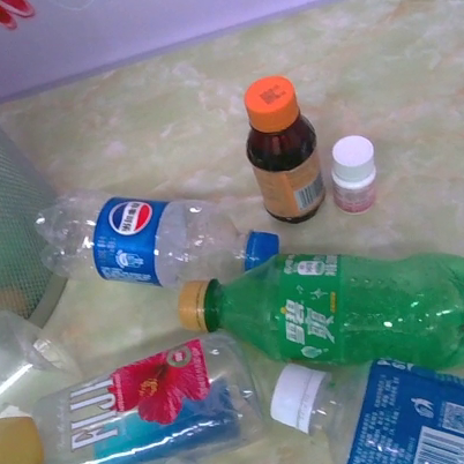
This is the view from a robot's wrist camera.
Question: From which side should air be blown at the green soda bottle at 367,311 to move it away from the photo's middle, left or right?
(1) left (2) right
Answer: (1) left

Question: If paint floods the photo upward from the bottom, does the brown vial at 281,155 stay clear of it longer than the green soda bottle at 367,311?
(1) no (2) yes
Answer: (2) yes

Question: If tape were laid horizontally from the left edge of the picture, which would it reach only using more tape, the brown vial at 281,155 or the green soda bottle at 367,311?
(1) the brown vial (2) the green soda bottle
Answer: (2) the green soda bottle

